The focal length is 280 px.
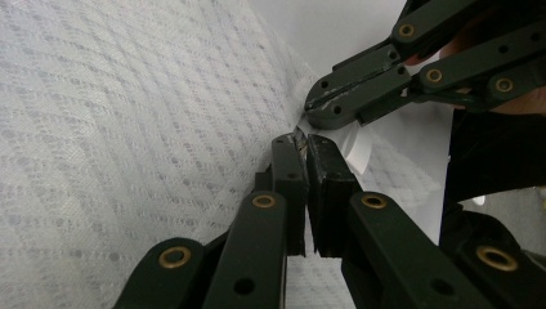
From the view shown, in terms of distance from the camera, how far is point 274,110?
0.12 m

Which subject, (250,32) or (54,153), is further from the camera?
(250,32)

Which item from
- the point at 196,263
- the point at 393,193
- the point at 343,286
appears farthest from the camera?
the point at 393,193

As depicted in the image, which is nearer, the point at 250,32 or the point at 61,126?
the point at 61,126

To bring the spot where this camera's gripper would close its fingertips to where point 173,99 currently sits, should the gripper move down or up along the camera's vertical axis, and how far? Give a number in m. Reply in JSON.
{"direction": "up", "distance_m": 0.021}

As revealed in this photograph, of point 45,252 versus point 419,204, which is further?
point 419,204

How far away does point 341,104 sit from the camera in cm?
10.4

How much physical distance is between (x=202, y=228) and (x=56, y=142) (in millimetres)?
48

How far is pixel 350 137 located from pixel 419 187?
0.07 metres

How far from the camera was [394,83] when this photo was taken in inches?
3.93

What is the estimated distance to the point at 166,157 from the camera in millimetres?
90

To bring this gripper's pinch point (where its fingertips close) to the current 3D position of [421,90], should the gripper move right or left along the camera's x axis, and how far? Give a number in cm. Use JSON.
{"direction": "right", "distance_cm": 4.4}

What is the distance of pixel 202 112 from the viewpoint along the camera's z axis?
0.10 metres

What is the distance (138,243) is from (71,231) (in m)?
0.02

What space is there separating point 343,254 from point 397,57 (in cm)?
7.3

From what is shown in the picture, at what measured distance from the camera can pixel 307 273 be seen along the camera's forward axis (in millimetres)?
107

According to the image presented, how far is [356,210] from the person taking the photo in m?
0.07

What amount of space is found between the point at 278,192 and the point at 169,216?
3.6 centimetres

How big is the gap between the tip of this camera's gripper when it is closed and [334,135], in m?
0.02

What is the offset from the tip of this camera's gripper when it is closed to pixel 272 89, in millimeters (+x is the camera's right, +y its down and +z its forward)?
(-10, -30, 8)

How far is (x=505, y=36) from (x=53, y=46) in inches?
5.59

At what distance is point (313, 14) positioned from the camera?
0.15 metres

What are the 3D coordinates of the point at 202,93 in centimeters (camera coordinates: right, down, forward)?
(-2.6, -2.3, 10.3)

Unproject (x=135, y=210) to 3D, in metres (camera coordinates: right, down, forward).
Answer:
(-0.040, 0.016, 0.081)

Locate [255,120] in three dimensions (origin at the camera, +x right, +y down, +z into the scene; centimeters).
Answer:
(-0.7, -1.4, 11.2)

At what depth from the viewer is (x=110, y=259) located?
75 millimetres

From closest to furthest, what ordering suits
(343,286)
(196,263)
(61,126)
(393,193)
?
(196,263) → (61,126) → (343,286) → (393,193)
